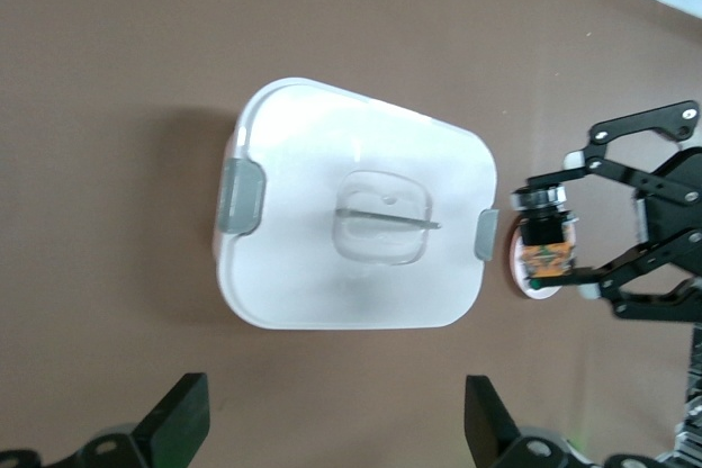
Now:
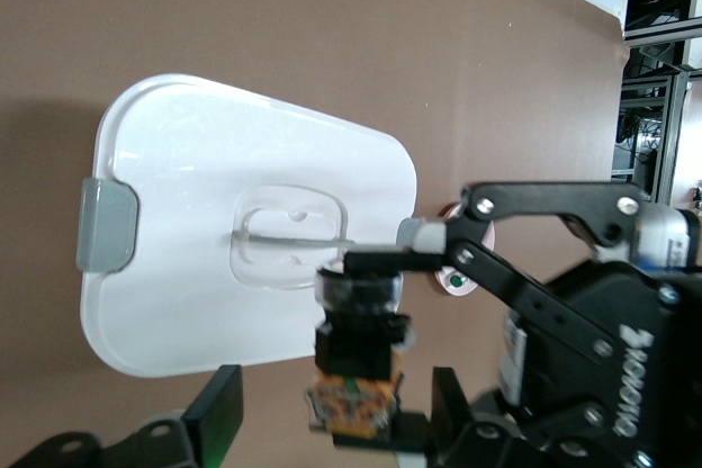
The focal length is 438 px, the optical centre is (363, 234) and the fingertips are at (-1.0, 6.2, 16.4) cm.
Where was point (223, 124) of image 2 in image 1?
[331, 118]
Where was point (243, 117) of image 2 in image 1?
[347, 112]
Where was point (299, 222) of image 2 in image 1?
[391, 205]
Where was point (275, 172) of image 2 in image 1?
[371, 160]
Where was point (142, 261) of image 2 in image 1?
[266, 228]
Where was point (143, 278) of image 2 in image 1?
[266, 242]
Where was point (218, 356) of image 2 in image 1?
[323, 317]
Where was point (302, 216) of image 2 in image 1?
[392, 200]
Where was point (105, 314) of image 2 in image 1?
[237, 270]
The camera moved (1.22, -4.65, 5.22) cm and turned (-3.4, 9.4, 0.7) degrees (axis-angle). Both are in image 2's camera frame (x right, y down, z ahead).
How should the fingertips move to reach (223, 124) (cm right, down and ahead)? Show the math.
Same point in image 1: (331, 118)
Lens distortion: small
With the camera's turn undone = (331, 118) rotated by (3.4, -9.4, -0.7) degrees = (254, 87)
Shift in y = 87 - 124 = -37 px
Pixels from centre = 87 - 234 = -147 px
Depth = (focal length × move down - pixels from centre × move ahead) / shift = (438 × (-4.65) - (-147) × 5.22) / (-37) = (-2036.7 - (-767.34)) / (-37) = -1269.36 / (-37) = 34.3 cm
Right of the camera ≈ -11.1 cm
Down from the camera ≈ -8.7 cm
Offset = (right, down, depth) - fingertips = (-11.1, -8.7, 34.3) - (-1.0, 6.2, 16.4) = (-10.1, -14.9, 17.9) cm
Would closing now pinch that exact spot? no
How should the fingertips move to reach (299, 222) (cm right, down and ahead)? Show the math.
Same point in image 1: (391, 205)
Lens distortion: small
With the camera's turn undone = (391, 205) rotated by (3.4, -9.4, -0.7) degrees = (318, 179)
Shift in y = 179 - 222 = -43 px
Pixels from centre = 179 - 234 = -55 px
Depth = (focal length × move down - pixels from centre × move ahead) / shift = (438 × (-4.65) - (-55) × 5.22) / (-43) = (-2036.7 - (-287.1)) / (-43) = -1749.6 / (-43) = 40.7 cm
Right of the camera = (x - centre x) × depth / focal length = (299 - 363) × 40.7 / 438 = -5.9 cm
Down from the camera = (y - centre y) × depth / focal length = (222 - 234) × 40.7 / 438 = -1.1 cm
Offset = (right, down, depth) - fingertips = (-5.9, -1.1, 40.7) - (-1.0, 6.2, 16.4) = (-4.9, -7.3, 24.3) cm
Would closing now pinch that exact spot? no
